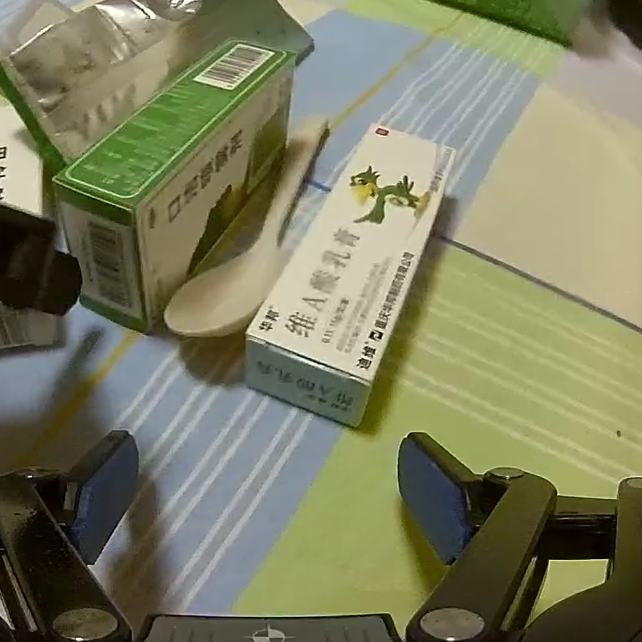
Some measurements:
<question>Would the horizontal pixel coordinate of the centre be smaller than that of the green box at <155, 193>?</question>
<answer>no</answer>
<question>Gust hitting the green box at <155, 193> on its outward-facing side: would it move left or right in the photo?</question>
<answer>right</answer>
